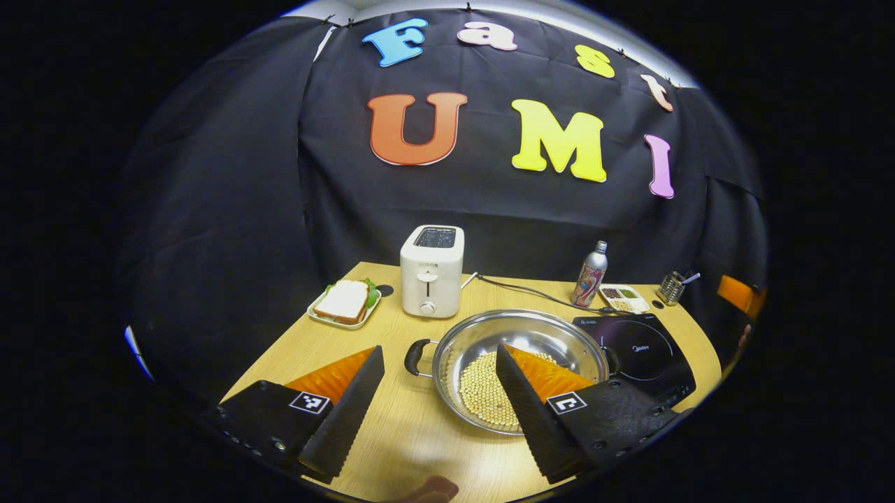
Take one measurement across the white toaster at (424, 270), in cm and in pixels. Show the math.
Physical size ≈ 11.0 cm
Edge pixels: (400, 268), (461, 273)
Apparent size = √((461 − 400)² + (273 − 268)²) = 61 px
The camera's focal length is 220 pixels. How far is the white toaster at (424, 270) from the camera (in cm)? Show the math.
Distance from the camera = focal length × physical size / apparent size = 220 × 11.0 / 61 = 39.7 cm
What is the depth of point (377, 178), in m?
0.63
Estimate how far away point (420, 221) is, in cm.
68.3
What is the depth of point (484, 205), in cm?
66.3
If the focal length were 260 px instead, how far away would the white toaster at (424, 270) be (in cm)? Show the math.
Distance from the camera = focal length × physical size / apparent size = 260 × 11.0 / 61 = 46.9 cm
